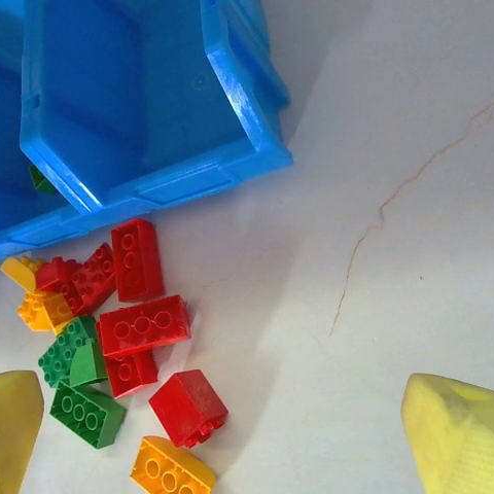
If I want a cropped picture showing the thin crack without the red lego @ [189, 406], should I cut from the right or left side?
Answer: left
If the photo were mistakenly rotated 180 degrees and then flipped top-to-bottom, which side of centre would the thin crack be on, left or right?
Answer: left
